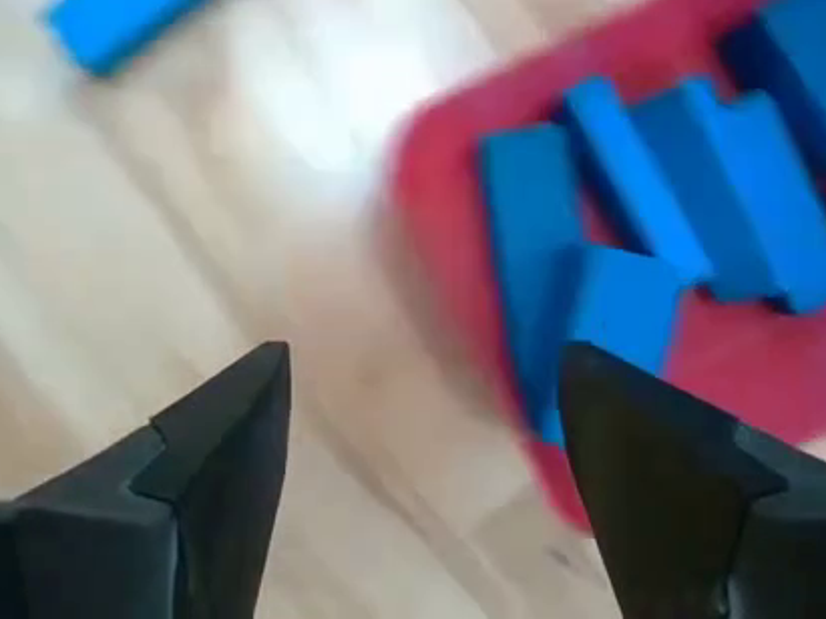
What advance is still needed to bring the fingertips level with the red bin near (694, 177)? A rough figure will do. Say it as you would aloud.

Twelve centimetres.

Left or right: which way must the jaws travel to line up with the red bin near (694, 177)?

Right.

